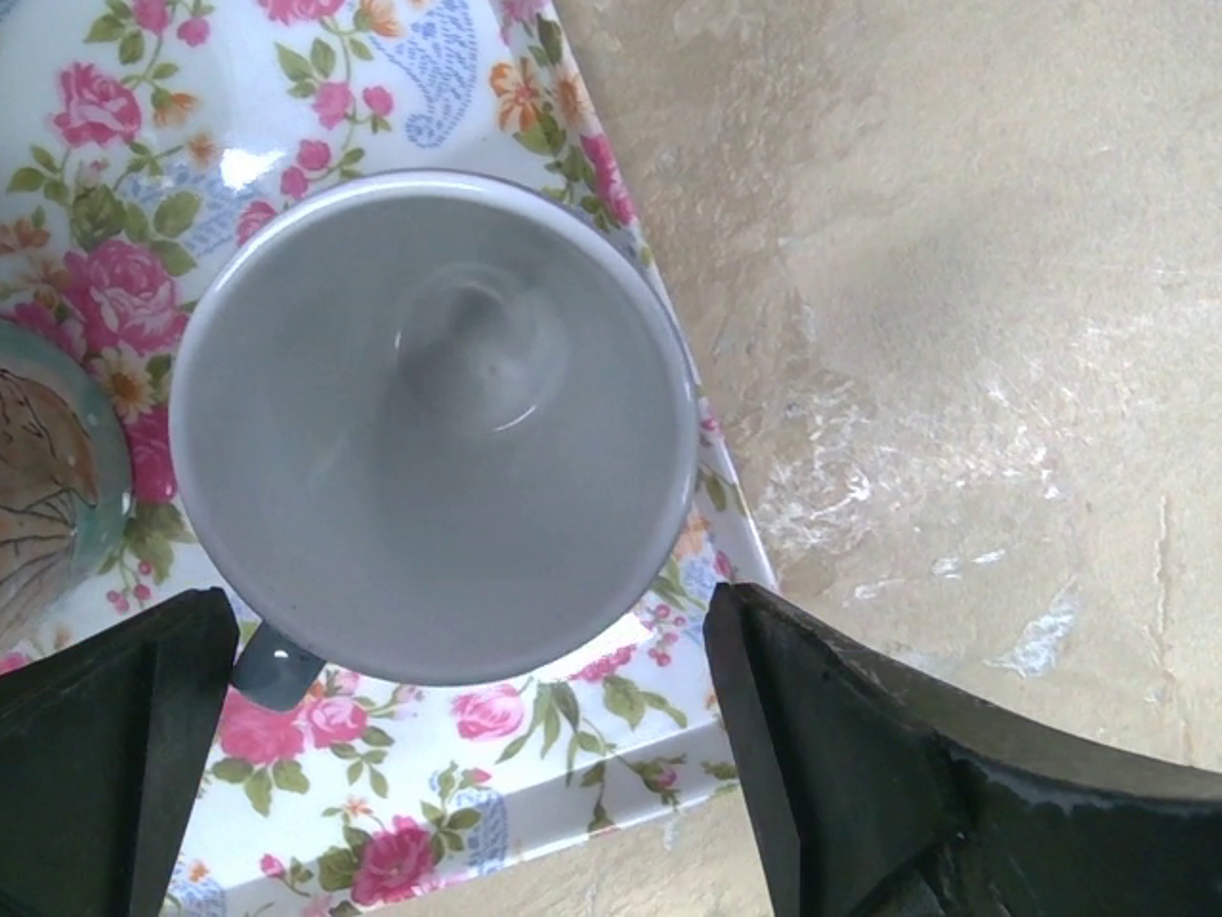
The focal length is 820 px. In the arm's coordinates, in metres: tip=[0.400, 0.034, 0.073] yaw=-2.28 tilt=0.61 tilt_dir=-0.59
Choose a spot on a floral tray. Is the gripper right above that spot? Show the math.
Floral tray: pixel (163, 113)
Going straight down, the gripper lands at: (473, 605)
Offset right in the image ≈ -0.075 m
Offset up in the image ≈ 0.092 m
Image right, in the arm's axes = (cos(yaw), sin(yaw)) = (cos(-2.28), sin(-2.28)) = (-0.651, -0.759)
Image up, in the arm's axes = (-sin(yaw), cos(yaw)) = (0.759, -0.651)
Move = offset right * image right + offset up * image up = -0.075 * (-0.651, -0.759) + 0.092 * (0.759, -0.651) = (0.119, -0.003) m
Target = tip + move = (0.400, 0.034) + (0.119, -0.003) = (0.519, 0.031) m
Distance to move = sqrt(0.119^2 + (-0.003)^2) = 0.119 m
Lined up (within 0.02 m)? 0.119 >= 0.02, so no
